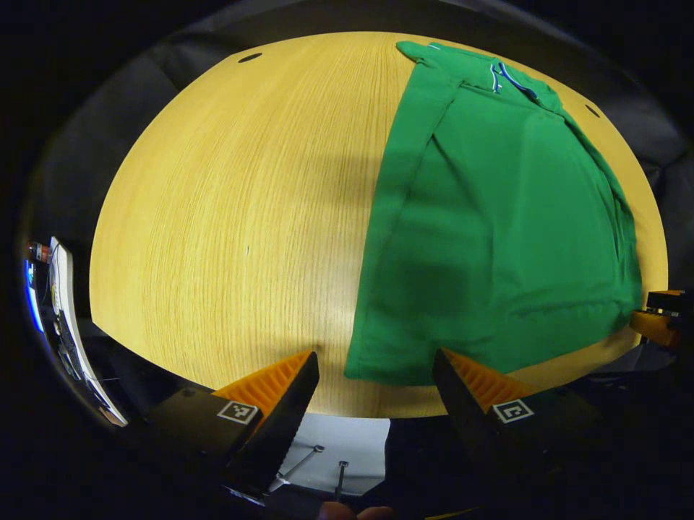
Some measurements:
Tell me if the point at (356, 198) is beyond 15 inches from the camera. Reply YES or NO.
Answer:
NO
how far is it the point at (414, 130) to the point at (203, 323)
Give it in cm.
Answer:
27.8 centimetres
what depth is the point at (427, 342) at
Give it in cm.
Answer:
14.9 centimetres
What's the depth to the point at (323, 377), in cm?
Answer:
16.1 centimetres
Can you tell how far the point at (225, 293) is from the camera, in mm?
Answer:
174 millimetres
